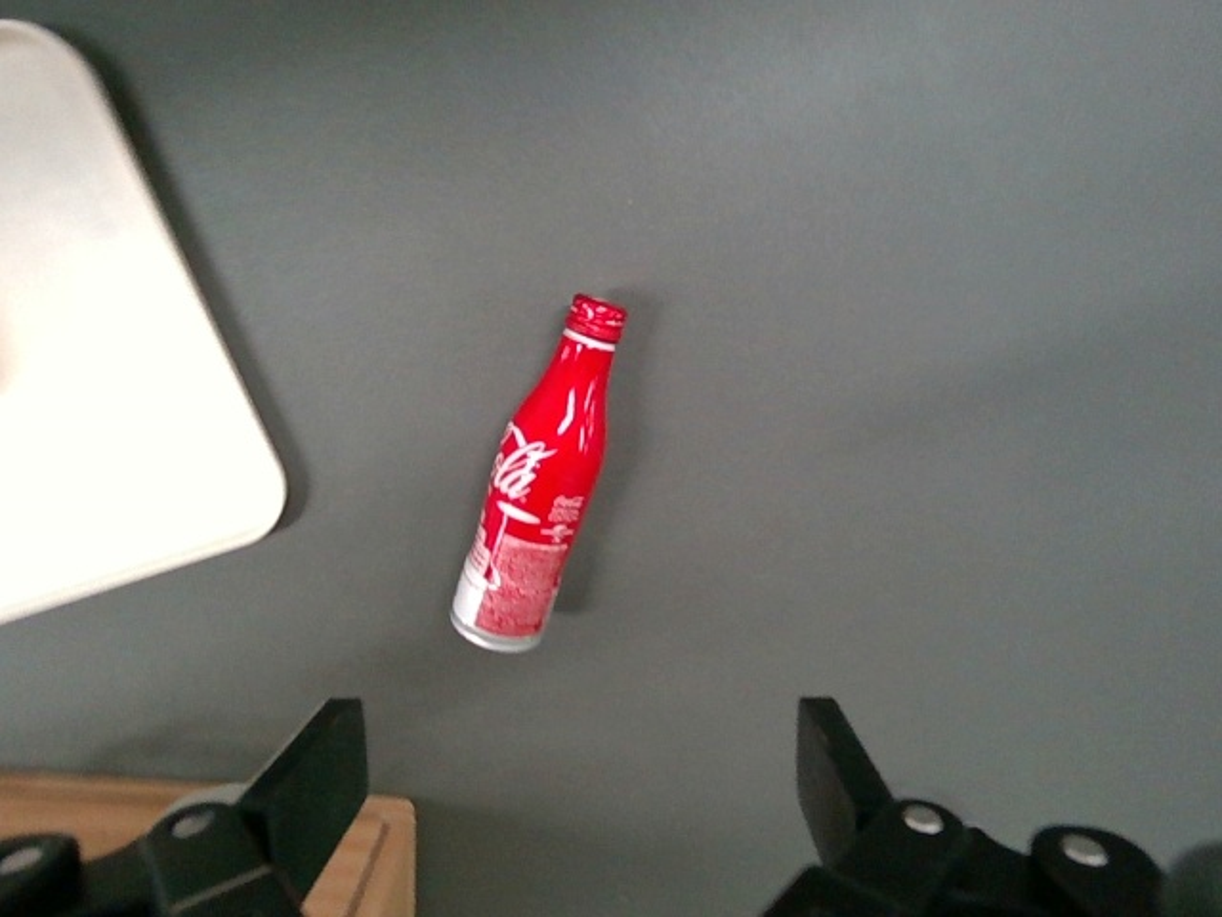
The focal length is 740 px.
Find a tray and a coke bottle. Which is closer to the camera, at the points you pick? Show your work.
Tray: pixel (136, 440), depth: about 39.0 cm
Coke bottle: pixel (543, 480), depth: about 35.3 cm
Compare the depths: 35.3 < 39.0
Closer: coke bottle
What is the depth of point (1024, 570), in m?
0.432
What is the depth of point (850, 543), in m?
0.424
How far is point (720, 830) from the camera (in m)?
0.475
